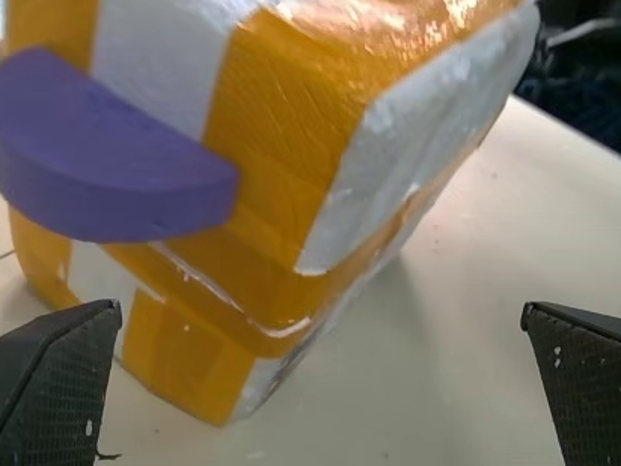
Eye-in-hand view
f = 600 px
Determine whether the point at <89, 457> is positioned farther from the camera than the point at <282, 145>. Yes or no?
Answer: no
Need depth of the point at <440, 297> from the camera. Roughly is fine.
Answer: 41 cm
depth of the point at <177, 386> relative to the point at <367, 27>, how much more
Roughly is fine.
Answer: 9 cm
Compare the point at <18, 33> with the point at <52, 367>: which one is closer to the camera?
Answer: the point at <52, 367>
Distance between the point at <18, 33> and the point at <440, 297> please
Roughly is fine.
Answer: 31 cm
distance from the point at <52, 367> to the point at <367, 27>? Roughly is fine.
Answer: 13 cm
